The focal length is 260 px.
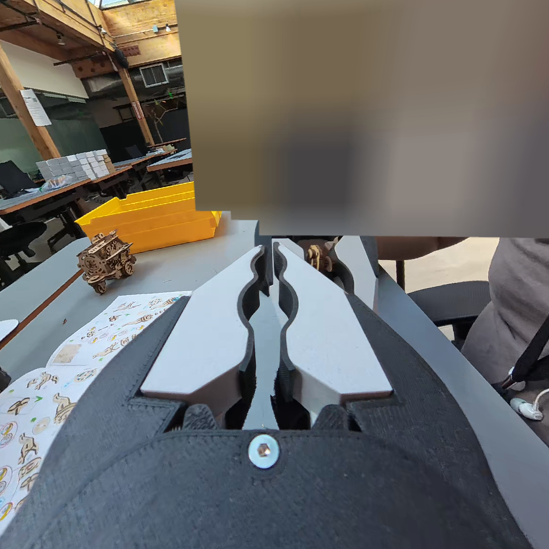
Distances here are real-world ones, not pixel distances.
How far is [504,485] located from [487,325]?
196 mm

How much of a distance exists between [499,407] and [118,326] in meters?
0.432

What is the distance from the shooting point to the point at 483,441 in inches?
7.45

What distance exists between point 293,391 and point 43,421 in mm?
308

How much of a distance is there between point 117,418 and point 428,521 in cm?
6.3

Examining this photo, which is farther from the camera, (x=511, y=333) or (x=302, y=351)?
(x=511, y=333)

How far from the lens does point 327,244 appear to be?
0.228 m

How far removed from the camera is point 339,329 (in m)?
0.082

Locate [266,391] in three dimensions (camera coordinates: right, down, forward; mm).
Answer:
(-8, 111, 252)

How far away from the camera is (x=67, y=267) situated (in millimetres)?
620

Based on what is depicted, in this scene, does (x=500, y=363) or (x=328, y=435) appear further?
(x=500, y=363)

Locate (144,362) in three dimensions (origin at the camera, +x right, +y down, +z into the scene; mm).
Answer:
(-36, 24, 72)

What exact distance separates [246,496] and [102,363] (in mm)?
347

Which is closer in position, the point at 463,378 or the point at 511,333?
the point at 463,378

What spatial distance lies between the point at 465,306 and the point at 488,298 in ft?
0.154

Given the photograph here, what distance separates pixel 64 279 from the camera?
561mm

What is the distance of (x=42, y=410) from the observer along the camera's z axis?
261mm

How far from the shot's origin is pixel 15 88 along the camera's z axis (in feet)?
10.967

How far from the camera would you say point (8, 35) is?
4.788 m

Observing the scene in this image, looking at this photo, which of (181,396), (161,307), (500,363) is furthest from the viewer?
(161,307)

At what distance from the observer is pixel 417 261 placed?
167.6 centimetres

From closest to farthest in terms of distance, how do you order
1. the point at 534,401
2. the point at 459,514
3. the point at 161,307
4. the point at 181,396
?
the point at 459,514, the point at 181,396, the point at 534,401, the point at 161,307

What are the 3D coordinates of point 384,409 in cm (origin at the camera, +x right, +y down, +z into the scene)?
(2.6, 3.1, 6.2)
